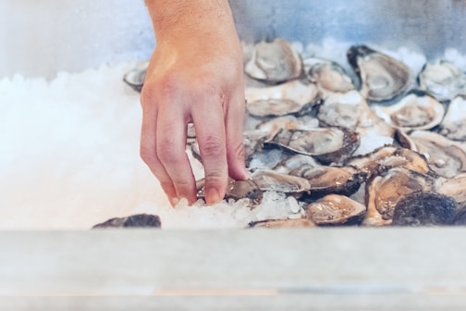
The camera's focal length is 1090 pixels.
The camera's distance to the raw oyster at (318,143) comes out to 99.9 cm.
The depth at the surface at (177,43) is 95.1 cm.
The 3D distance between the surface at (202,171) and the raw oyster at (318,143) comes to 14.1 cm.
